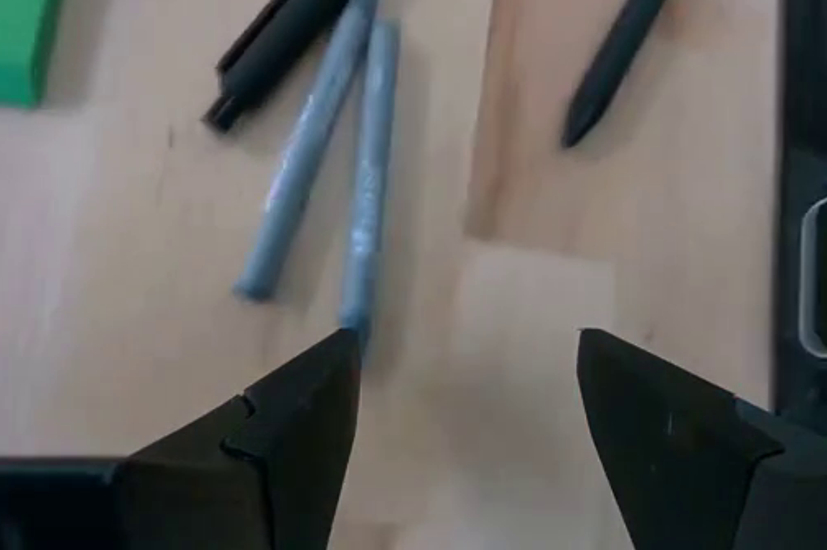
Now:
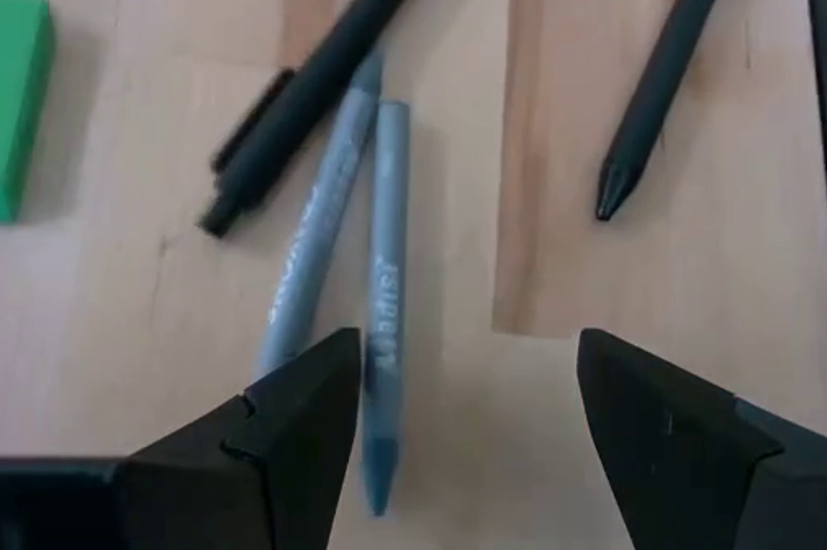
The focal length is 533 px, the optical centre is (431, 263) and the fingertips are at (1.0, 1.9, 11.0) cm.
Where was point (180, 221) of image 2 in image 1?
[187, 115]
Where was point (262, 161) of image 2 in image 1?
[264, 66]
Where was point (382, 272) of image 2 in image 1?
[367, 174]
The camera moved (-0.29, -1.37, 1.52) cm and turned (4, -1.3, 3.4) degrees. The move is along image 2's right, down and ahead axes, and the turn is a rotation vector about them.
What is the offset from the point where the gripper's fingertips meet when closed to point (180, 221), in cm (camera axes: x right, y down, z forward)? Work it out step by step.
Match in image 1: (187, 115)
Lens distortion: small
Without the rotation = (187, 115) rotated by (-4, 1.3, -3.4) degrees = (198, 170)
Shift in y = 170 - 221 = -51 px
Pixels from centre = 170 - 263 = -93 px
Depth = (focal length * move down - pixels from centre * move ahead) / shift = (533 * (-1.37) - (-93) * 1.52) / (-51) = (-730.21 - (-141.36)) / (-51) = -588.85 / (-51) = 11.5 cm
Right of the camera = (x - centre x) * depth / focal length = (180 - 431) * 11.5 / 533 = -5.4 cm
Down from the camera = (y - centre y) * depth / focal length = (221 - 263) * 11.5 / 533 = -0.9 cm
From the fingertips = (right, down, depth) - fingertips = (-5.4, -0.9, 11.5) - (1.0, 1.9, 11.0) = (-6.4, -2.8, 0.5) cm
Between the fingers? no
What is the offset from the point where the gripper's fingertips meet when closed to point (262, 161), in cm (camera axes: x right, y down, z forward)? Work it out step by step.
Match in image 1: (264, 66)
Lens distortion: small
Without the rotation = (264, 66) rotated by (-4, 1.3, -3.4) degrees = (271, 118)
Shift in y = 118 - 161 = -43 px
Pixels from centre = 118 - 263 = -145 px
Depth = (focal length * move down - pixels from centre * move ahead) / shift = (533 * (-1.37) - (-145) * 1.52) / (-43) = (-730.21 - (-220.4)) / (-43) = -509.81 / (-43) = 11.9 cm
Right of the camera = (x - centre x) * depth / focal length = (262 - 431) * 11.9 / 533 = -3.8 cm
Down from the camera = (y - centre y) * depth / focal length = (161 - 263) * 11.9 / 533 = -2.3 cm
From the fingertips = (right, down, depth) - fingertips = (-3.8, -2.3, 11.9) - (1.0, 1.9, 11.0) = (-4.8, -4.2, 0.9) cm
Between the fingers? no
